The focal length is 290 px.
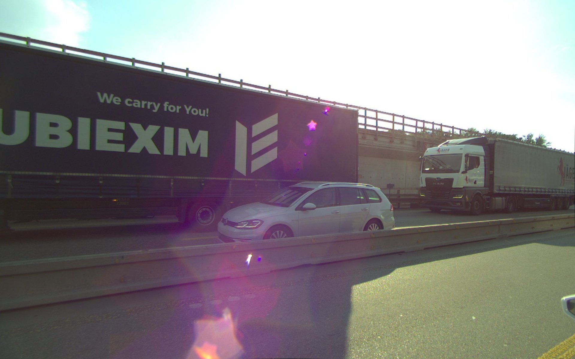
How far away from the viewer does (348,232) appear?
576cm

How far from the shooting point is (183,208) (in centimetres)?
805

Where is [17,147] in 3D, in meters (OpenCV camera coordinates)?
(-5.64, -0.67, 6.10)

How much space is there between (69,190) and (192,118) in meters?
3.20

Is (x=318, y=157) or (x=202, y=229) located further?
(x=318, y=157)

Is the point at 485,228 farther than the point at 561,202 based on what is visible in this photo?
No

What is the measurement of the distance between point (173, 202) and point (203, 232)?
124 cm

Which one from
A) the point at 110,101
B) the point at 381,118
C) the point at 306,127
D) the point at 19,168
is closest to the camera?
the point at 19,168

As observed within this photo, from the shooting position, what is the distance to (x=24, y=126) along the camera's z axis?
20.3 ft

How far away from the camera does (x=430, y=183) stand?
15.9m

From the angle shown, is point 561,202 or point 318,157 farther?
point 561,202

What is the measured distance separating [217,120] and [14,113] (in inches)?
168

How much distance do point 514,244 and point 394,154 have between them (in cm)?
1571

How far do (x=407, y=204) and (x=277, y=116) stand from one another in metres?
14.0

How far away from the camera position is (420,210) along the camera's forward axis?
15.7m

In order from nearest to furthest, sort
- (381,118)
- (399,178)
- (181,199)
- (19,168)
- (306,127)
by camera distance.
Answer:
(19,168) → (181,199) → (306,127) → (381,118) → (399,178)

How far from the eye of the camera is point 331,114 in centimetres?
1025

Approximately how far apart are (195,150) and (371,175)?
16.3 m

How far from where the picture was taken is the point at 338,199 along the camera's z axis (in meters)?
7.04

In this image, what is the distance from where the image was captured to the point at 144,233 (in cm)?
762

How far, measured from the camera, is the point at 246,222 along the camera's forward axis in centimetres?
619

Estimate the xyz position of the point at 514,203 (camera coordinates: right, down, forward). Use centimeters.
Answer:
(1385, 128, 1817)

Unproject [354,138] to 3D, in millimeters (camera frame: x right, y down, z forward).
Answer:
(2405, -1549, 10895)
